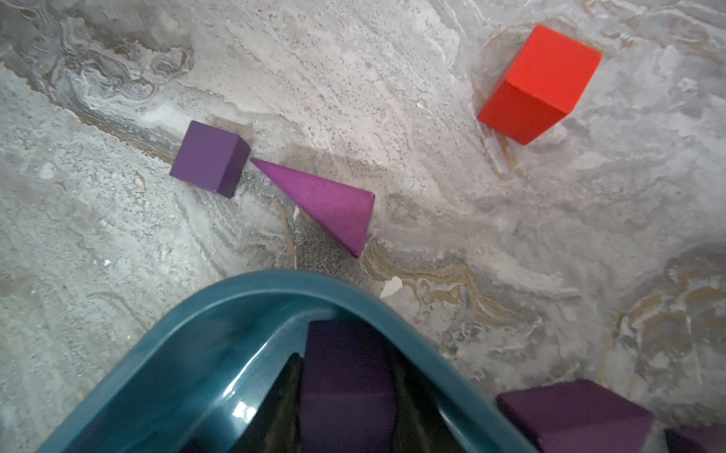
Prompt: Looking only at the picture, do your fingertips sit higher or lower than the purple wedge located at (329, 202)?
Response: In the picture, the fingertips appear lower than the purple wedge located at (329, 202).

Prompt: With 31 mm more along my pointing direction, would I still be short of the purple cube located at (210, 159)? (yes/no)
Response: Yes

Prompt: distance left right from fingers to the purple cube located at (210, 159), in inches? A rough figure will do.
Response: About 3 in to the left, I think.

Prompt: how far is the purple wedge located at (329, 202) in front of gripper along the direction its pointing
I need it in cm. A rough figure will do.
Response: About 5 cm, forward only.

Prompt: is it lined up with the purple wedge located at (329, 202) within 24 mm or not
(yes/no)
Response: No

